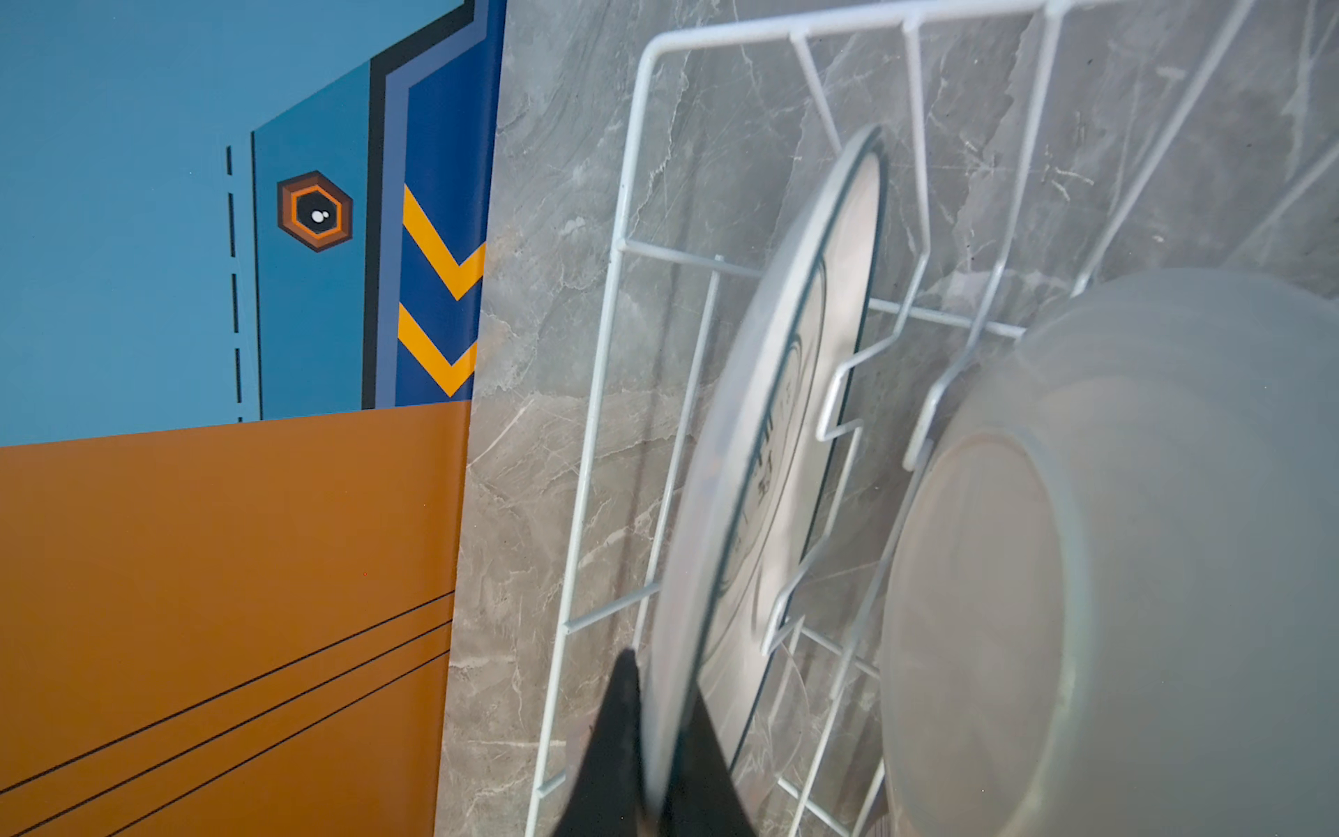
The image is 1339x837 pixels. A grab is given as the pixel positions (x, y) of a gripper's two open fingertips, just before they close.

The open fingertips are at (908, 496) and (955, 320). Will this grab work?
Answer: Yes

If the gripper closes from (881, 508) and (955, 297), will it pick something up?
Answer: No

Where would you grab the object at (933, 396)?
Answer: [[908, 518], [958, 296]]

